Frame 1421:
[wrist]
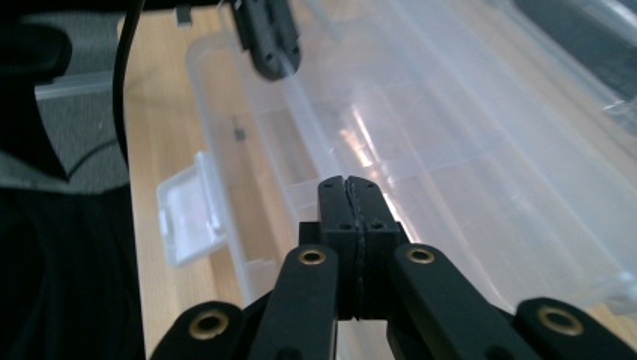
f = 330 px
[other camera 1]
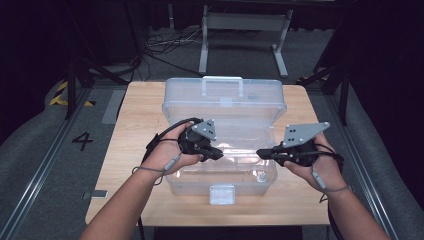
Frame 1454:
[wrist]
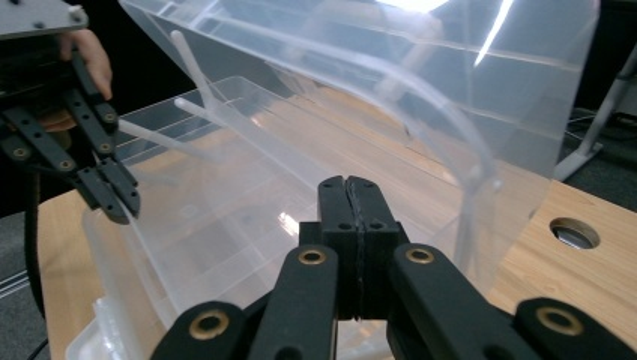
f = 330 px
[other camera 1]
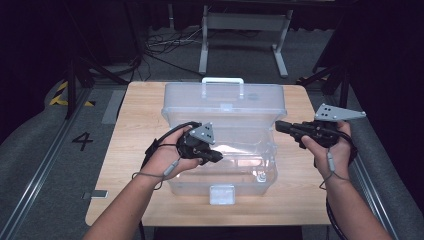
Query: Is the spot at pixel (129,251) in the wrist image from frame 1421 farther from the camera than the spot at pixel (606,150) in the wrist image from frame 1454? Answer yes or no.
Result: no
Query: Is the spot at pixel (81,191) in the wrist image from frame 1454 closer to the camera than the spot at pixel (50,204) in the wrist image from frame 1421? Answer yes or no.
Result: yes
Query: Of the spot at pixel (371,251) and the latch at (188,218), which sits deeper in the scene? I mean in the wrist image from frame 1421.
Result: latch at (188,218)
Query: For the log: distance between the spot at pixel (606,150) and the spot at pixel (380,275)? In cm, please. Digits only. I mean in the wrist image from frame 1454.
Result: 196.9
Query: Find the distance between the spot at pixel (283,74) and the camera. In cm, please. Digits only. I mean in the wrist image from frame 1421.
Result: 16.5
